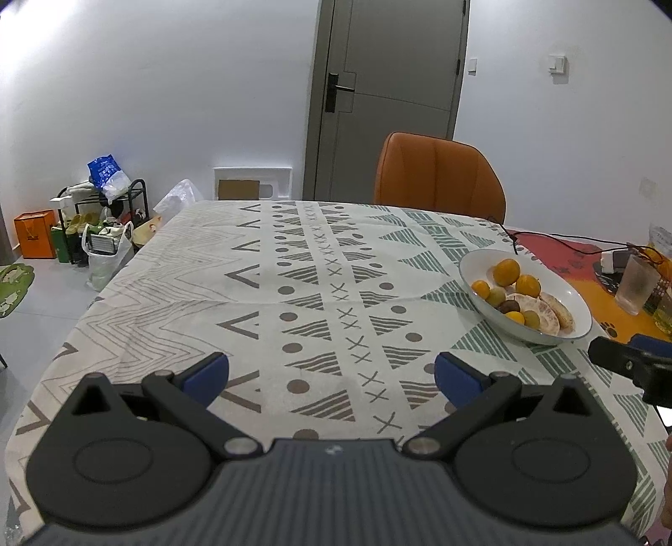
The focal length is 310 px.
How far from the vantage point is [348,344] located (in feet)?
0.980

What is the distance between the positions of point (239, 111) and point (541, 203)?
1.592m

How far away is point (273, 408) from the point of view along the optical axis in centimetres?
22.5

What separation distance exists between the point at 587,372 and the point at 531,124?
48.47 inches

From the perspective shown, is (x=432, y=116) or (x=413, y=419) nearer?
(x=413, y=419)

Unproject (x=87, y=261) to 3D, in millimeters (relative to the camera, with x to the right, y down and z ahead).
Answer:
(-1598, -123, 1560)

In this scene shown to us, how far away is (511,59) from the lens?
3.421ft

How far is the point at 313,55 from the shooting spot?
1.391 m

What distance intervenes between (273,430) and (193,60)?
188.7cm

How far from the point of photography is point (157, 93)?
4.455 feet

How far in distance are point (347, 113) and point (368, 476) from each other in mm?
1837

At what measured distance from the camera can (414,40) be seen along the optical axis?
137.8cm

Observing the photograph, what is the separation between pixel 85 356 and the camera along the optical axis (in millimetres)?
225

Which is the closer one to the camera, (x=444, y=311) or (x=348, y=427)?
(x=348, y=427)

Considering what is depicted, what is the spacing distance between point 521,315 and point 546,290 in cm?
12.8

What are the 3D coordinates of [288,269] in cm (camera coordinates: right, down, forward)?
(-5.6, -1.4, 39.0)

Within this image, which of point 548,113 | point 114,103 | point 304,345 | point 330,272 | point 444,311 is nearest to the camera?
point 304,345

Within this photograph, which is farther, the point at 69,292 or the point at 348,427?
the point at 69,292

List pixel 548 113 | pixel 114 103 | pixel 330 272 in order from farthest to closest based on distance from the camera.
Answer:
pixel 114 103
pixel 548 113
pixel 330 272

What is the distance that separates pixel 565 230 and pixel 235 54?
1.813 m

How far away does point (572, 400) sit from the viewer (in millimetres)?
69

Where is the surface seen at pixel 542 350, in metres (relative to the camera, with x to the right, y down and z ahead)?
(0.251, 0.084, 0.308)

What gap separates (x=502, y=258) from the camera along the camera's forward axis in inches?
17.12
